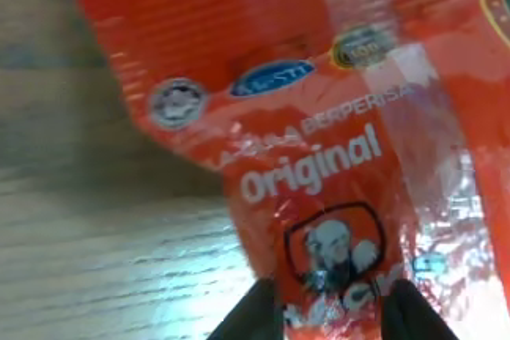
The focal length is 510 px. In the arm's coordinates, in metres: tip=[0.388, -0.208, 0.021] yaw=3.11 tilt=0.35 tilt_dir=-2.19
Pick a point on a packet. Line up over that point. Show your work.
Packet: pixel (399, 44)
Going straight down, the gripper lands at: (323, 307)
Error right in the image ≈ 0.013 m
Error up in the image ≈ 0.048 m
Image right, in the arm's axes = (cos(yaw), sin(yaw)) = (cos(3.11), sin(3.11)) = (-1.000, 0.032)
Image up, in the arm's axes = (-sin(yaw), cos(yaw)) = (-0.032, -1.000)
Move = error right * image right + error up * image up = 0.013 * (-1.000, 0.032) + 0.048 * (-0.032, -1.000) = (-0.015, -0.048) m
Target = tip + move = (0.388, -0.208) + (-0.015, -0.048) = (0.373, -0.256) m
Length of the move = sqrt((-0.015)^2 + (-0.048)^2) = 0.050 m
Lined up before the move (within 0.02 m)? 0.050 >= 0.02, so no
